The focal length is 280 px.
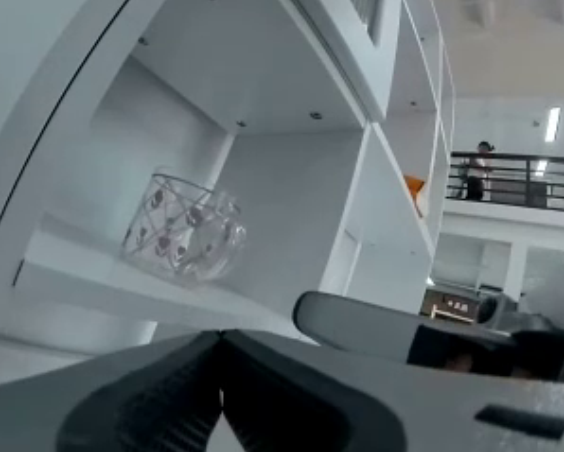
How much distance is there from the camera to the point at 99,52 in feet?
0.327

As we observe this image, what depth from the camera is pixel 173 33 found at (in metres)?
0.242

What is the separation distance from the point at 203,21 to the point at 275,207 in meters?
0.233

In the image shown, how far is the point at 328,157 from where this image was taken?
1.153ft

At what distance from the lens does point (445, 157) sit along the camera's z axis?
2.958 ft

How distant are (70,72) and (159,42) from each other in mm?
222

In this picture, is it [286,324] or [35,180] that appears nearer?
[35,180]

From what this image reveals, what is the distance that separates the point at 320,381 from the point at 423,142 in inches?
30.30

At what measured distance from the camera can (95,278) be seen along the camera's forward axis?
125 millimetres

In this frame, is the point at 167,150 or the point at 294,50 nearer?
the point at 294,50

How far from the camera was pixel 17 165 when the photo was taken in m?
0.084

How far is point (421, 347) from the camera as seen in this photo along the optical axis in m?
0.121

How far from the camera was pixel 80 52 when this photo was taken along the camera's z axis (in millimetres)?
92

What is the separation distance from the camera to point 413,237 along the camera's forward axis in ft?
2.415

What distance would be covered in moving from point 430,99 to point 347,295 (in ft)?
2.132

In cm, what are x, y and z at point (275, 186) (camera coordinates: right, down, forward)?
(-0.8, -5.3, 38.3)

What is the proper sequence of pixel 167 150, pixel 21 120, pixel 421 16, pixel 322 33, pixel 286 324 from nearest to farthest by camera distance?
pixel 21 120, pixel 322 33, pixel 286 324, pixel 167 150, pixel 421 16

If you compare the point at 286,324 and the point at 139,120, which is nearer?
the point at 286,324

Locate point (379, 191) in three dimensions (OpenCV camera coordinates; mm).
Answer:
(184, -61, 540)

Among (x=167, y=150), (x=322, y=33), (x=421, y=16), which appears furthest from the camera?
(x=421, y=16)

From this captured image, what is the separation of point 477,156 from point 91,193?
16.471ft

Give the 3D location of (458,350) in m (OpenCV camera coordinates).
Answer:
(0.078, 0.054, 0.117)

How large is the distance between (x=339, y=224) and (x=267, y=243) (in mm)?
94
